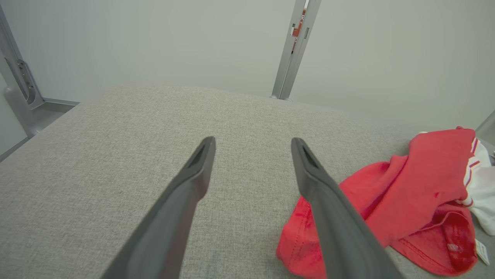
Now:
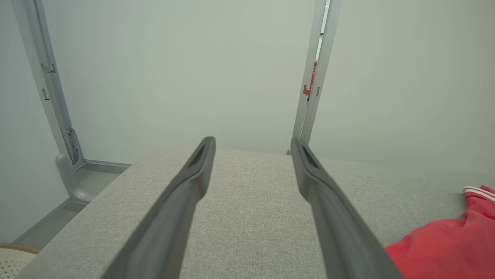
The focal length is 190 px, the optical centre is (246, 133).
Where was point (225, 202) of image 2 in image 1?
[196, 134]
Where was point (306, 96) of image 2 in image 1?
[294, 37]
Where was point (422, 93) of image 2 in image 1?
[411, 45]
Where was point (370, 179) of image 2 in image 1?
[349, 122]
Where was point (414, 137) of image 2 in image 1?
[393, 92]
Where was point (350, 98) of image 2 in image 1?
[340, 43]
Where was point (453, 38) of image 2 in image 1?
out of view
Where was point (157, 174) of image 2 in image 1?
[119, 105]
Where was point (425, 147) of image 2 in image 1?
[402, 103]
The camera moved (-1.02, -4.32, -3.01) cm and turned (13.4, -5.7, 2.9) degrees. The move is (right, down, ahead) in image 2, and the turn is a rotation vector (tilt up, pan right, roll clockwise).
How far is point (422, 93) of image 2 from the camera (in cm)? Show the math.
Same point in image 1: (411, 45)
Lens distortion: too large to triangulate
Depth ≈ 67.0 cm
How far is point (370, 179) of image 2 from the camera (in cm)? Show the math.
Same point in image 1: (349, 122)
Lens distortion: small
Without the rotation = (349, 122) rotated by (-13.4, 5.7, -2.9) degrees = (377, 161)
Disparity in y = 161 − 179 = -18 px
Pixels from centre = 161 − 133 = 28 px
Depth = (focal length × move down − pixels from centre × move ahead) ÷ disparity = (190 × (-4.32) − 28 × (-3.01)) ÷ (-18) = (-820.8 − (-84.28)) ÷ (-18) = -736.52 ÷ (-18) = 40.9 cm
